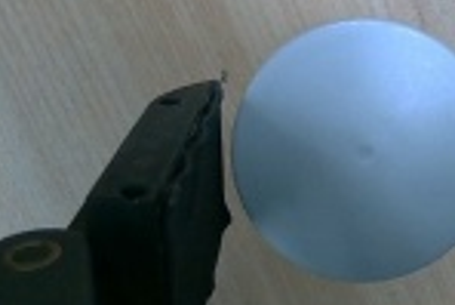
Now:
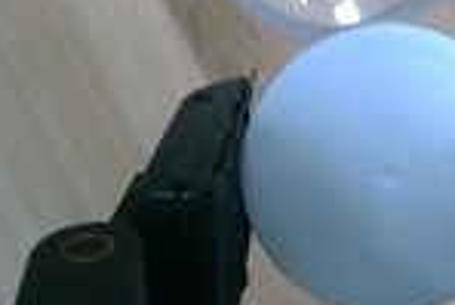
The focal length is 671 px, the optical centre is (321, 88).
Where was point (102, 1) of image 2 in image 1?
out of view
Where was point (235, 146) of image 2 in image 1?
on the gripper
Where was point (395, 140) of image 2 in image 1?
moved
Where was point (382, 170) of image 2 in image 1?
moved
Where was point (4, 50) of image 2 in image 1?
out of view
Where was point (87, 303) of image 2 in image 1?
on the gripper
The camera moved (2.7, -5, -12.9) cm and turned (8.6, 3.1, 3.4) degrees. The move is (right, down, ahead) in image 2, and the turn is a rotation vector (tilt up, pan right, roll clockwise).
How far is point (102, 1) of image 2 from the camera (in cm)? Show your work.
In image 1: out of view, so can't triangulate
Depth ≈ 28.3 cm
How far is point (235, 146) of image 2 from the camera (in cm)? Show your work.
In image 1: it moves with the camera, so can't triangulate
Depth ≈ 8.4 cm
